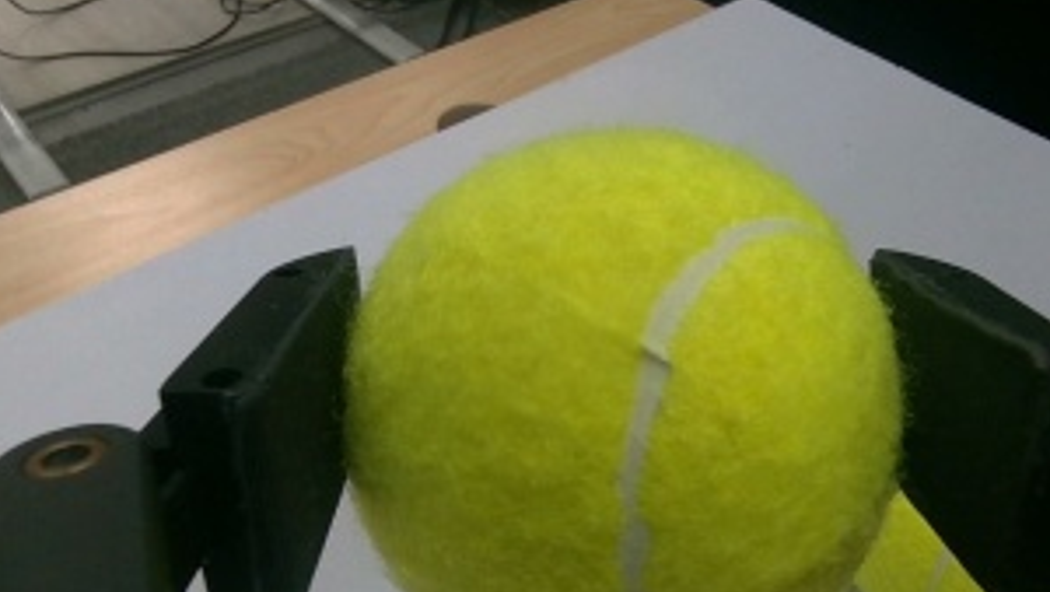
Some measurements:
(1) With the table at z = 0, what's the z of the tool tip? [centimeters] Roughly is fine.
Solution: ~16 cm
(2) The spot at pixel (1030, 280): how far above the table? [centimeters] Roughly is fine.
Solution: ~0 cm
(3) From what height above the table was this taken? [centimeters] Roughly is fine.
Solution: ~24 cm
